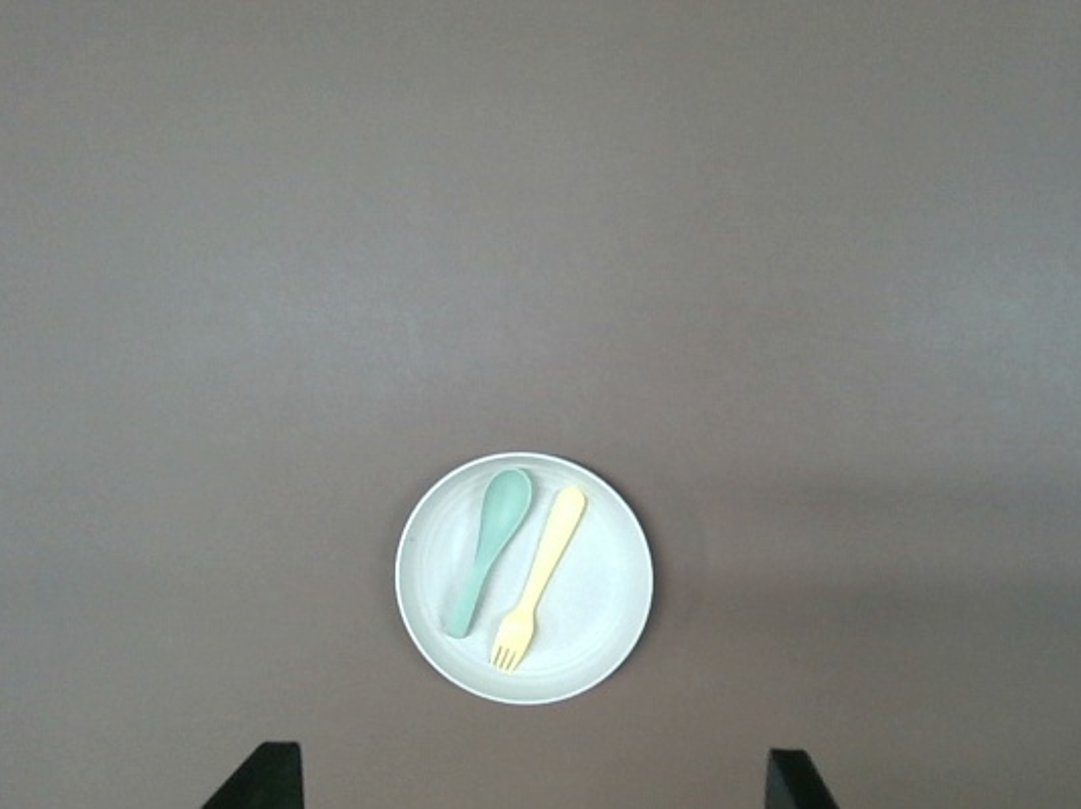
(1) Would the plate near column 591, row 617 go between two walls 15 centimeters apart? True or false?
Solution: false
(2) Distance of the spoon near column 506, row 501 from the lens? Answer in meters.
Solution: 0.61 meters
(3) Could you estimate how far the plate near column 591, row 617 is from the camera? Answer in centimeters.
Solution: 63 centimeters
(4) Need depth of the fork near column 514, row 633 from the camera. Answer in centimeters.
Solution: 62 centimeters
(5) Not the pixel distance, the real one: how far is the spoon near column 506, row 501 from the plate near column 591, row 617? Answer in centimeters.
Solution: 11 centimeters
